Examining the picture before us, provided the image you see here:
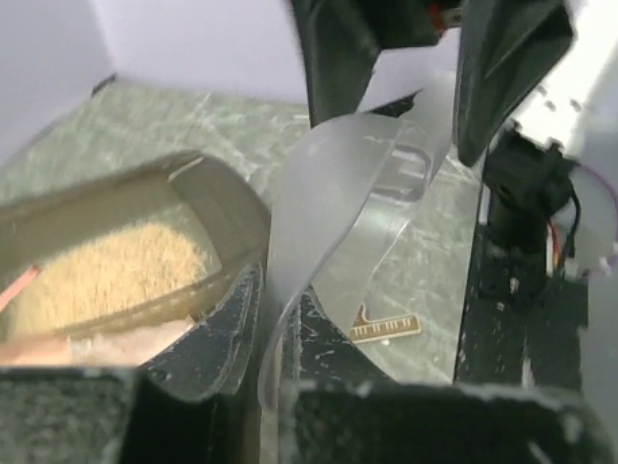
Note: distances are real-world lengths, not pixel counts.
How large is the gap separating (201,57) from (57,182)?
0.34 m

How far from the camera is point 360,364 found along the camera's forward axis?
8.3 cm

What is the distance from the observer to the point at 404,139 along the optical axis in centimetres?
18.2

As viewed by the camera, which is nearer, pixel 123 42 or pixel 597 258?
pixel 597 258

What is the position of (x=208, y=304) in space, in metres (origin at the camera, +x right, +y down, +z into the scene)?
(-0.098, 0.070, 0.516)

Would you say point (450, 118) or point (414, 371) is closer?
point (450, 118)

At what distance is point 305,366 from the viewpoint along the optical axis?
8.2 centimetres

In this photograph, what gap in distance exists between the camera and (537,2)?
0.724 feet

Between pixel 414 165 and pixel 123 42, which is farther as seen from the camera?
pixel 123 42

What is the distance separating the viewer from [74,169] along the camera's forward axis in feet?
2.66

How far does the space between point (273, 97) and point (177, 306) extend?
55.0cm

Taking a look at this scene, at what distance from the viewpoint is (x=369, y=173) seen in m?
0.15

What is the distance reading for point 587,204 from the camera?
2.219 ft

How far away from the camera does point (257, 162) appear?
2.592ft

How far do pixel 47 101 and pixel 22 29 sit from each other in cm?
12.8

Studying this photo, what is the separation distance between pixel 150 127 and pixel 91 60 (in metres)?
0.22

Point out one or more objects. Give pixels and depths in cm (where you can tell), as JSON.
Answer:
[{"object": "small tan strip", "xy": [385, 325], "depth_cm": 56.4}, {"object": "clear plastic scoop", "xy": [331, 181]}]

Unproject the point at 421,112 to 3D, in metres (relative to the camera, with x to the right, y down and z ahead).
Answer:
(0.051, -0.054, 0.238)
